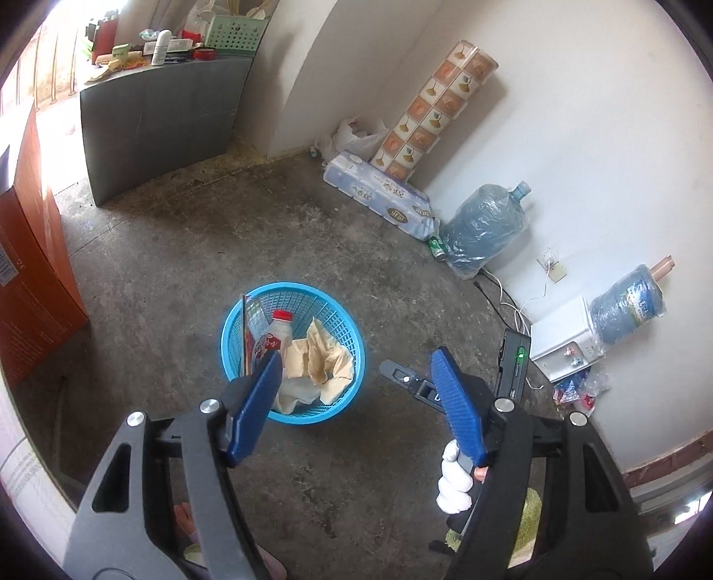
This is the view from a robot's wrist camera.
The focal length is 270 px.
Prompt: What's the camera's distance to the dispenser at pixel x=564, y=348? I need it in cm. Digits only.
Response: 104.2

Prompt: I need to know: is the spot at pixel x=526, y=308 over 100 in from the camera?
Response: nope

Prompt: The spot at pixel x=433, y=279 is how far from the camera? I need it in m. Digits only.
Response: 1.074

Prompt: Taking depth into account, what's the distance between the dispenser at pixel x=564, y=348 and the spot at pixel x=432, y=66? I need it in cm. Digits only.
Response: 148.0

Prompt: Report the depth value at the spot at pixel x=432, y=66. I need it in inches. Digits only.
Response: 37.0

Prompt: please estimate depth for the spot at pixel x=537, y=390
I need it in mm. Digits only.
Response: 1101

